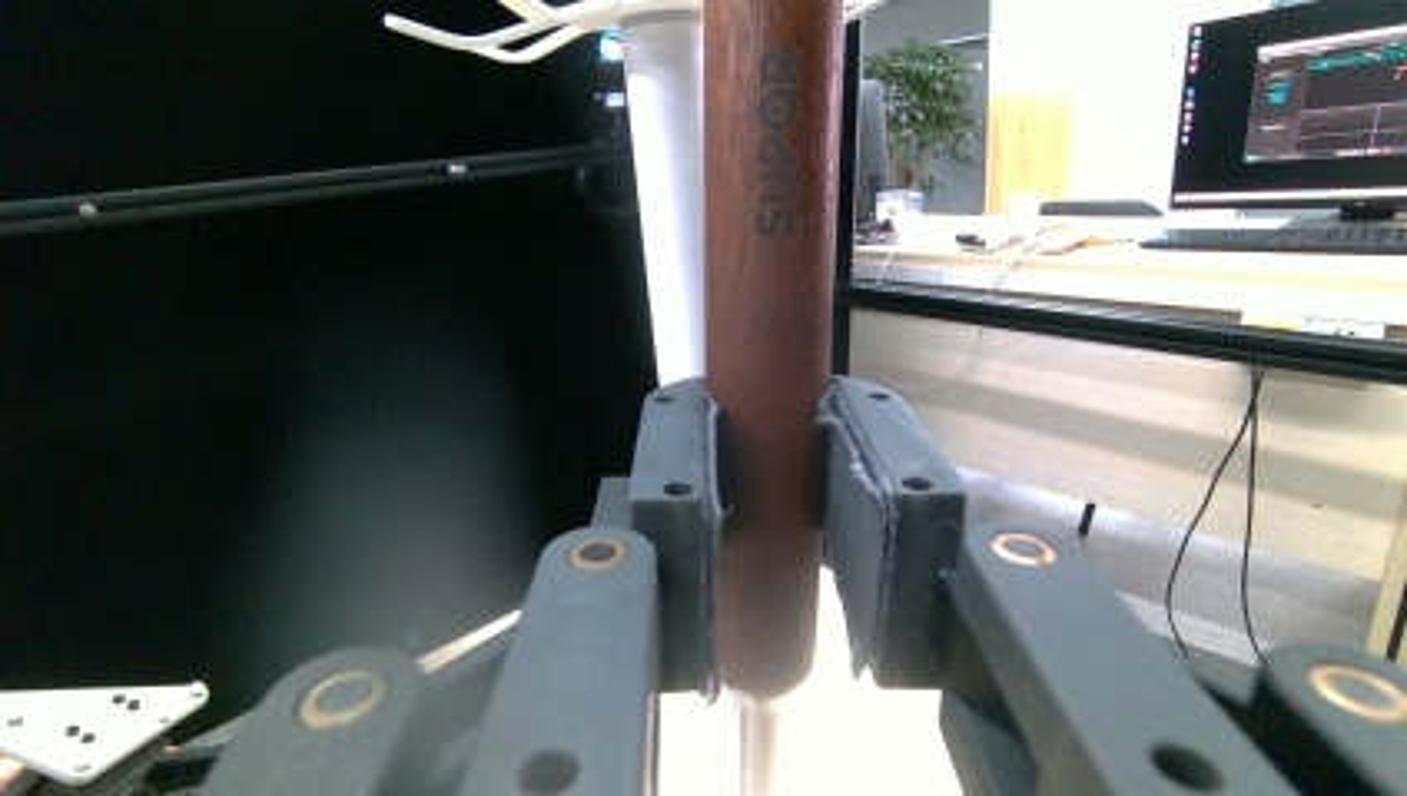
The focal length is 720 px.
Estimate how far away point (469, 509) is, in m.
1.46
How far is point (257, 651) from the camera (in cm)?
123.4
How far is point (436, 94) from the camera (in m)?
1.27
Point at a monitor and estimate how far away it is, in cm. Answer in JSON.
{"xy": [1292, 107], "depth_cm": 132.9}
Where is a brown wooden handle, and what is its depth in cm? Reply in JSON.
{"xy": [774, 41], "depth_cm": 8.3}
